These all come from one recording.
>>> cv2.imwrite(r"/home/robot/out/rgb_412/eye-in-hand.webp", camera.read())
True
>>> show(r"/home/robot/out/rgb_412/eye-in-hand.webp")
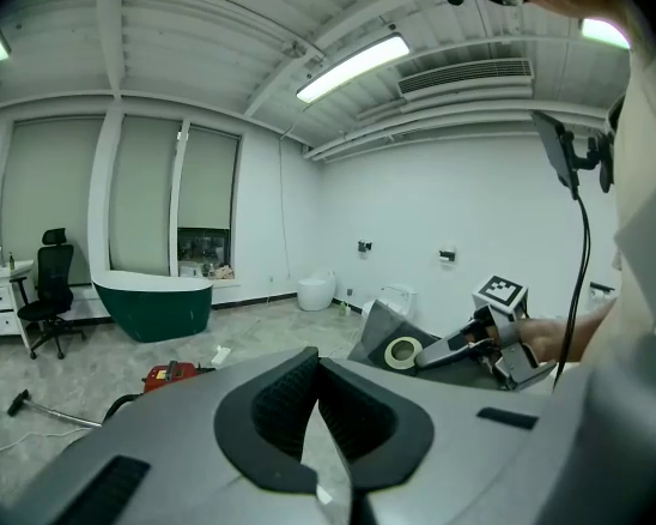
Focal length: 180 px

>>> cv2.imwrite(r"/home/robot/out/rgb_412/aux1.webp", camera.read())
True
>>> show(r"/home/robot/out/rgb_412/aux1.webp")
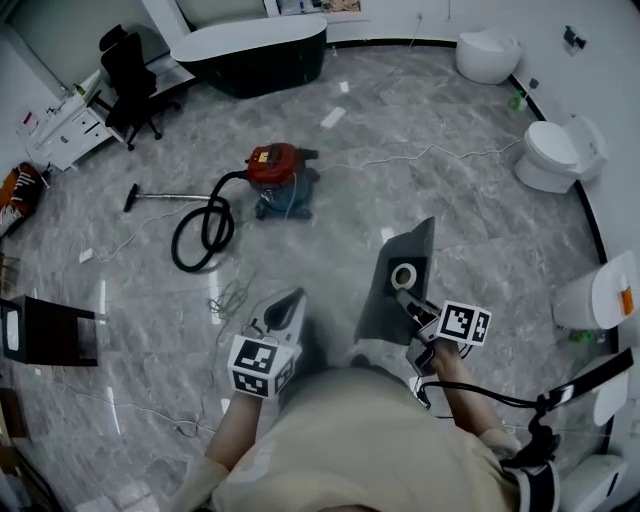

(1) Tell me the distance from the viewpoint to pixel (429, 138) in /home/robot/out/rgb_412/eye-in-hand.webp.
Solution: 1.88 m.
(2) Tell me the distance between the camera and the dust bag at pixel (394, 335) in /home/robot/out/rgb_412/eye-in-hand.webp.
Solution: 0.28 m.
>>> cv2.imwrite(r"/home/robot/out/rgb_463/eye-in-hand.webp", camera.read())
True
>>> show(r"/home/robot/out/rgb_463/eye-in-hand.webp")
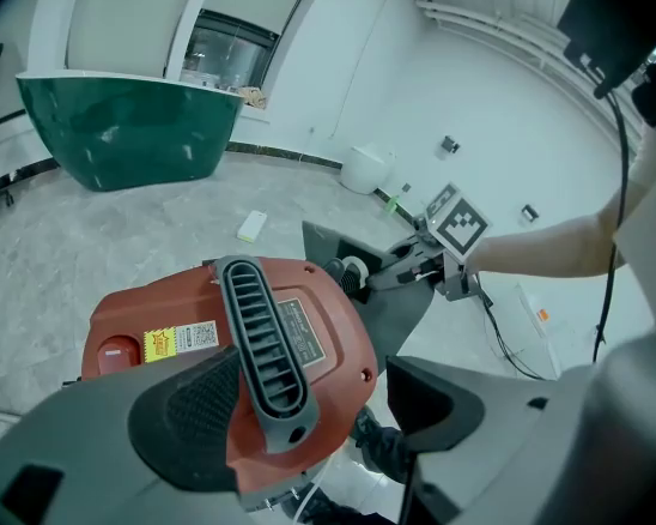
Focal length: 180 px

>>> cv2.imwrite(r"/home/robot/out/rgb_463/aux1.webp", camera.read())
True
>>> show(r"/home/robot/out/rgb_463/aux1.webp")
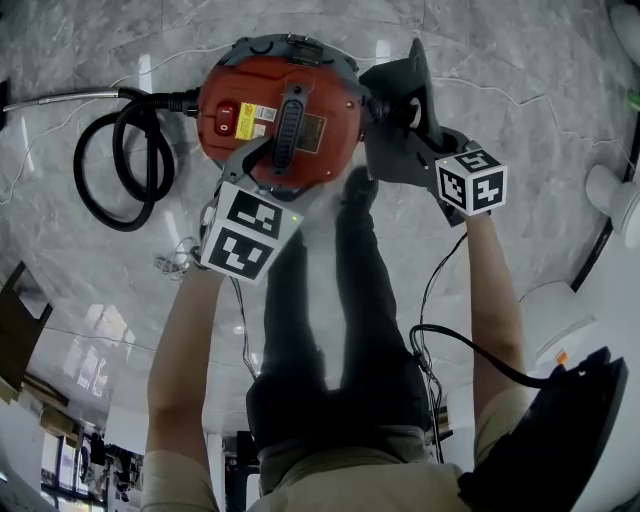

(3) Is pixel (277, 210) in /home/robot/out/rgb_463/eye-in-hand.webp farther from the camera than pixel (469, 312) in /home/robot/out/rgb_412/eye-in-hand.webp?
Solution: No.
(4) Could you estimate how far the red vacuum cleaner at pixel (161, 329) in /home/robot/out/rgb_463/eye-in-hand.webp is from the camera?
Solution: 0.09 m.
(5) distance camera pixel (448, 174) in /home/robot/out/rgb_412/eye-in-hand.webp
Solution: 1.84 m.
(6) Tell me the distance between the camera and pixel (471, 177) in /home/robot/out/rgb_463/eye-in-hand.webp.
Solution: 1.65 m.
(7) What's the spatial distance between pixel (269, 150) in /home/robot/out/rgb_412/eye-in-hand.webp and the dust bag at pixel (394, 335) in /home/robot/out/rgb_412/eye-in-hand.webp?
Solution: 3.11 m.
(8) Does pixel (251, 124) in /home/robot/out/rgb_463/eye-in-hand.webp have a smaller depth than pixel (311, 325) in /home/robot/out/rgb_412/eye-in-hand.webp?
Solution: Yes.
